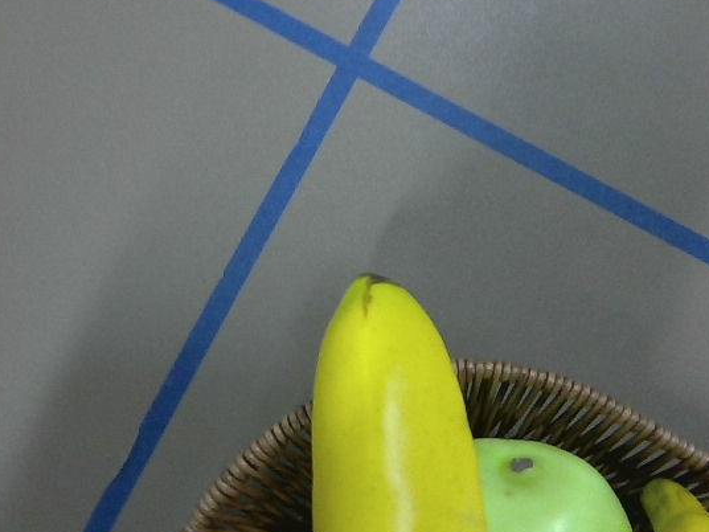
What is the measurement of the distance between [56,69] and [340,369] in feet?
0.652

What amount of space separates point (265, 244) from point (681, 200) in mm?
184

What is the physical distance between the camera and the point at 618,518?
201mm

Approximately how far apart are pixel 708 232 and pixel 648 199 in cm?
3.0

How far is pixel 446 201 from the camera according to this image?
267 mm

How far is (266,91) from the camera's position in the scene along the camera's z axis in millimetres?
266

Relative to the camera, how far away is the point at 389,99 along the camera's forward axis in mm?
268

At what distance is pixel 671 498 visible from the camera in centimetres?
21.2

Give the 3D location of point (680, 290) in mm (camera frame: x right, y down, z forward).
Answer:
(142, 11, 269)

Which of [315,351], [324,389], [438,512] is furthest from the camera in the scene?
[315,351]

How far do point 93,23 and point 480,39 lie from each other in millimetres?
172

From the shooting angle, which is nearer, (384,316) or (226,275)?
(384,316)

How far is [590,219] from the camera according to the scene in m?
0.269

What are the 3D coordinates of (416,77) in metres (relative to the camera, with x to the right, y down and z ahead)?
(0.027, -0.084, 0.269)

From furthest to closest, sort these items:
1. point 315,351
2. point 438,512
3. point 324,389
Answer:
1. point 315,351
2. point 324,389
3. point 438,512

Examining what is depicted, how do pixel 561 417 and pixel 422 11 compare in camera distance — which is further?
pixel 422 11

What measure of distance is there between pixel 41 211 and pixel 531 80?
8.71 inches

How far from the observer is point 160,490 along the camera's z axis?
0.256 m

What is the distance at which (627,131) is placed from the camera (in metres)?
0.271

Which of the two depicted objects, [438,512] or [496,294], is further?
[496,294]

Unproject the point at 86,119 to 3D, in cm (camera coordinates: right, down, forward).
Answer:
(-11.7, -6.4, 26.2)

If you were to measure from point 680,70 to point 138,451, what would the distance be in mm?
290

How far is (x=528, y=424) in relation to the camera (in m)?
0.238
